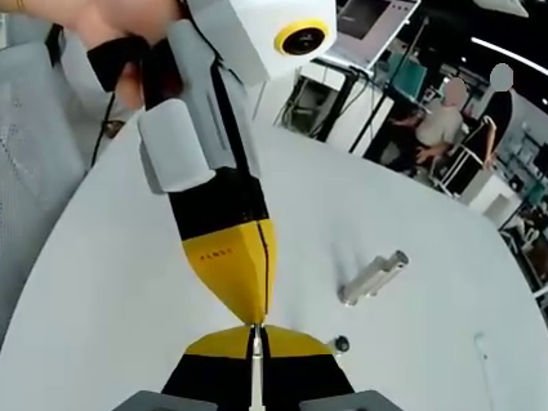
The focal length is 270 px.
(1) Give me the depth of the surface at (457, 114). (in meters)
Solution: 1.93 m
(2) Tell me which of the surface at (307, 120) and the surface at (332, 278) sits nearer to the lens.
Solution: the surface at (332, 278)
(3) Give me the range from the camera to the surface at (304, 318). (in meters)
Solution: 0.25 m
